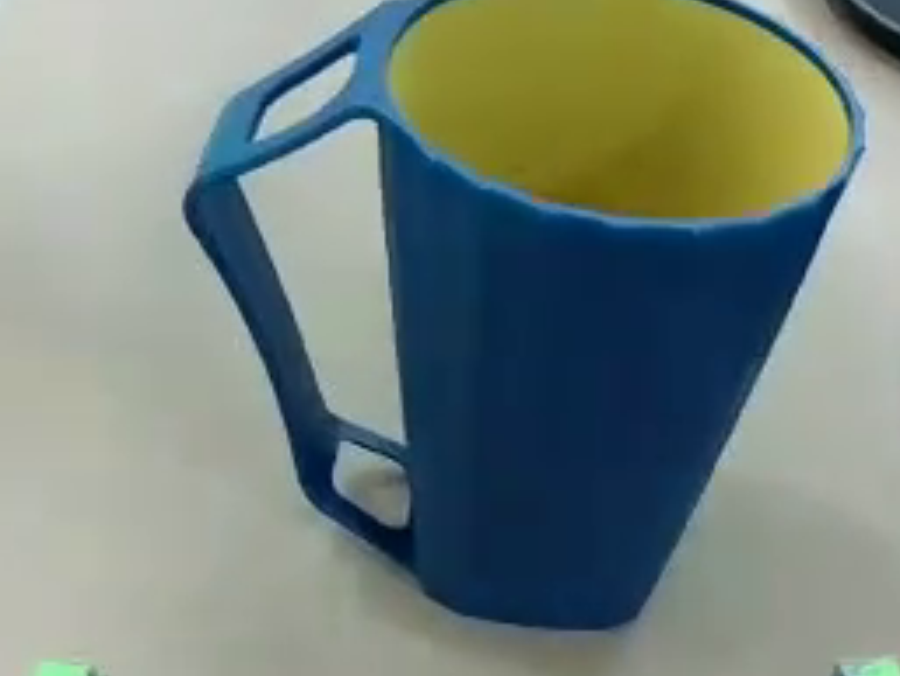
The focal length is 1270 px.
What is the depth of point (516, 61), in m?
0.227
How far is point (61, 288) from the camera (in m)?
0.319
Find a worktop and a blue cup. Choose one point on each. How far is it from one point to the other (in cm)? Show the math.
Worktop: pixel (1, 338), depth ~ 30.5 cm
Blue cup: pixel (579, 338), depth ~ 18.7 cm
Difference in the image plane ~ 13.7 cm
Depth difference = 30.5 - 18.7 = 11.8 cm
Straight-line distance = sqrt(difference in the image plane**2 + depth difference**2) = sqrt(13.7**2 + 11.8**2) = 18.1 cm
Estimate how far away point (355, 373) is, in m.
0.308
